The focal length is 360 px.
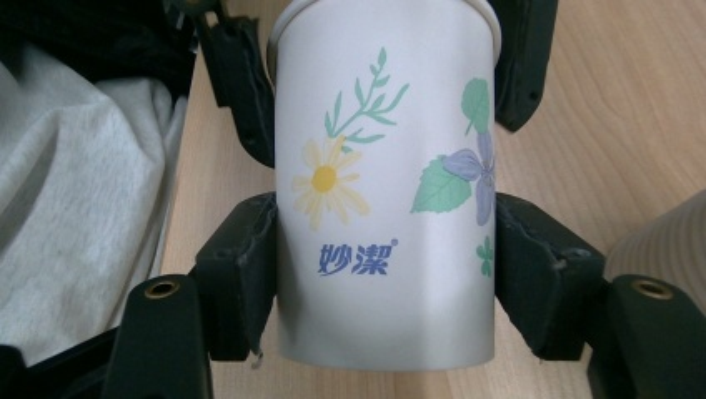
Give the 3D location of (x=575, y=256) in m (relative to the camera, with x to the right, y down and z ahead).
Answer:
(0.040, 0.010, 0.064)

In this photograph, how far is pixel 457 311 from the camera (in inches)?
2.75

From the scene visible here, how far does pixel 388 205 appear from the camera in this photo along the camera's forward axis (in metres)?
0.068

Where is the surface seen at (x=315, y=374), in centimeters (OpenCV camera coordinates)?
(-1.6, 7.8, 15.9)

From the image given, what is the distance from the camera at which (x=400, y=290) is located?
0.223ft

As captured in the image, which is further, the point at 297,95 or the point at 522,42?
the point at 522,42

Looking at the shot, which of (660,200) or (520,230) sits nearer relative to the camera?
(520,230)

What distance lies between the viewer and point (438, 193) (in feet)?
0.226

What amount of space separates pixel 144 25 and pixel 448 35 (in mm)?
276

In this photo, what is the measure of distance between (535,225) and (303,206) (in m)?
0.049

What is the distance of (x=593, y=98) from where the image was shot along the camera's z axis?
0.208 metres

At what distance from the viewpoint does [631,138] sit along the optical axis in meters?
0.194

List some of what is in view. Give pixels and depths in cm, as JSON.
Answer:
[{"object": "printed wall", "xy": [387, 192], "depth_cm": 6.8}]

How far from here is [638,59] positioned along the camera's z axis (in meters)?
0.218

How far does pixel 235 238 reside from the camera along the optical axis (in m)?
0.069

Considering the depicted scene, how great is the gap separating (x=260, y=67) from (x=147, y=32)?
0.734 feet

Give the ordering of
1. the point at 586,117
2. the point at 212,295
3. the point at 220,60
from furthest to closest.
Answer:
the point at 586,117, the point at 220,60, the point at 212,295

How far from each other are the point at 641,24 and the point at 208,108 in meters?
0.283
